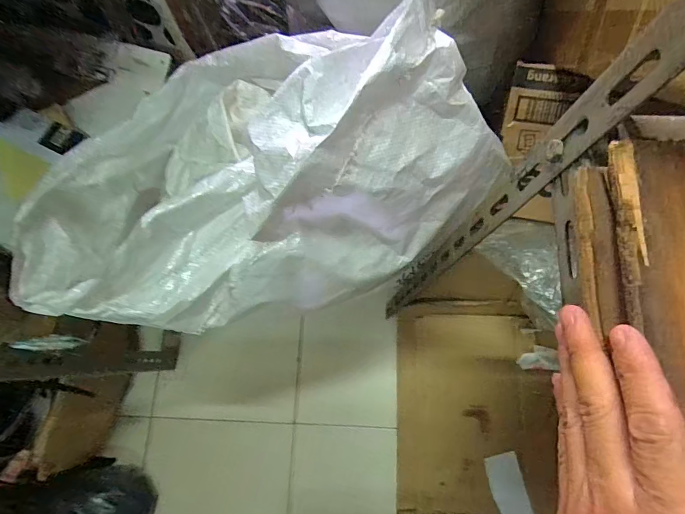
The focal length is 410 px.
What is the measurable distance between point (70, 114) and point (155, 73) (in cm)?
13.6

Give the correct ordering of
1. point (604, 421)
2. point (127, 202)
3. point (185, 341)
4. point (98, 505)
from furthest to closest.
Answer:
point (185, 341) → point (98, 505) → point (127, 202) → point (604, 421)

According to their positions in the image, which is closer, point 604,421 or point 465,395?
point 604,421

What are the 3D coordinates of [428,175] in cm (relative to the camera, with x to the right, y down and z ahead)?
(8.4, -7.9, 39.3)

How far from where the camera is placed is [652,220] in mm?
192

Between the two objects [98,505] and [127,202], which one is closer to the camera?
[127,202]

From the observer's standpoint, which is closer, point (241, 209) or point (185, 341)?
point (241, 209)

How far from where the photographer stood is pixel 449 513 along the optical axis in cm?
79.4

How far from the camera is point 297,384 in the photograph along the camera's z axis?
0.89 meters

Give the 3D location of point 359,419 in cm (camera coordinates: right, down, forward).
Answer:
(3.7, 34.5, 86.9)

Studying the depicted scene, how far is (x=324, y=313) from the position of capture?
35.77 inches

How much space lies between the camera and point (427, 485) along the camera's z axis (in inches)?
31.78

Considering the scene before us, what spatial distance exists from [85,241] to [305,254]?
0.25 m

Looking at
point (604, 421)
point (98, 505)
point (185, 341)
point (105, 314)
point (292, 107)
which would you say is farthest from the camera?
point (185, 341)

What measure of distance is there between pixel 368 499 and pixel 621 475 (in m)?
0.77

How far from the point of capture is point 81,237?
1.515 feet

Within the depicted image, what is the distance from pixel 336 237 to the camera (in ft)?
1.39

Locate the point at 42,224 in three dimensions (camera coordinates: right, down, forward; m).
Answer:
(-0.313, -0.033, 0.430)

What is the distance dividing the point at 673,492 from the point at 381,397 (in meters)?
0.76

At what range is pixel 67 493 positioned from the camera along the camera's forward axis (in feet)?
2.52

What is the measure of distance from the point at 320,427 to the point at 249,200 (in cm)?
63.4

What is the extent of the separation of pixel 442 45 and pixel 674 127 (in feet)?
0.60

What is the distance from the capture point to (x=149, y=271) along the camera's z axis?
412mm
